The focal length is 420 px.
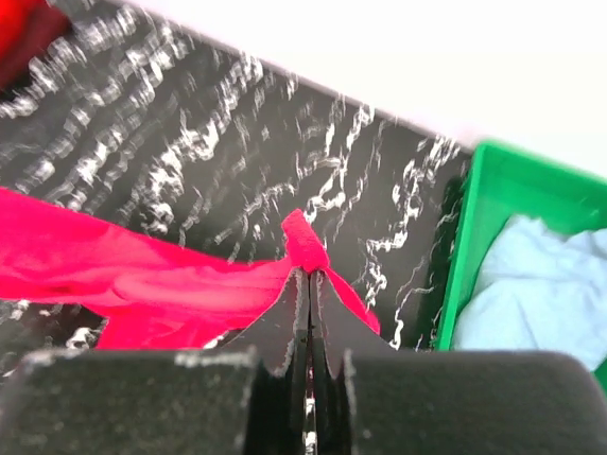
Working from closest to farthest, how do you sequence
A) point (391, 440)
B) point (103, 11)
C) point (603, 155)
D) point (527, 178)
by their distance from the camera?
point (391, 440) < point (603, 155) < point (527, 178) < point (103, 11)

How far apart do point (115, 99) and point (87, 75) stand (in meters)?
0.067

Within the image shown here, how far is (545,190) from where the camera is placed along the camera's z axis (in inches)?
25.49

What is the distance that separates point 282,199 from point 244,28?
299 millimetres

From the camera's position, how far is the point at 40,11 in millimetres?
680

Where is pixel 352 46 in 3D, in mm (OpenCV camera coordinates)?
(74, -270, 611)

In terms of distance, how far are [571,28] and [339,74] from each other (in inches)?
12.93

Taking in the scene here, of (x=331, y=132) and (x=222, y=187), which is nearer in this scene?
(x=222, y=187)

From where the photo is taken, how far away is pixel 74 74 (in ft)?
2.203

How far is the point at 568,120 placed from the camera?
555mm

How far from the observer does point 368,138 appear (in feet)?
2.198

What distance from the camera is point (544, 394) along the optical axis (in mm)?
31

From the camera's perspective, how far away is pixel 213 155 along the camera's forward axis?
0.634 m

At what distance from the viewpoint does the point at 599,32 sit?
17.46 inches

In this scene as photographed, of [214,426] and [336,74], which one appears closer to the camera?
[214,426]

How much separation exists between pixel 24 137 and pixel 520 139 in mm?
744

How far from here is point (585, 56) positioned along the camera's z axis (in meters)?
0.472

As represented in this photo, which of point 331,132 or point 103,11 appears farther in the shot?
point 103,11

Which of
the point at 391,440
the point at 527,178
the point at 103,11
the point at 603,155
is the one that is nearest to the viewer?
the point at 391,440

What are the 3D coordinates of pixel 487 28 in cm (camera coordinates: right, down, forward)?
(22.5, -24.4, 49.5)

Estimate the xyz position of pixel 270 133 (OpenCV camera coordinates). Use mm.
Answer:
(-53, -150, 659)

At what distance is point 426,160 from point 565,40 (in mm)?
248

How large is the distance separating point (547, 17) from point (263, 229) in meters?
0.432
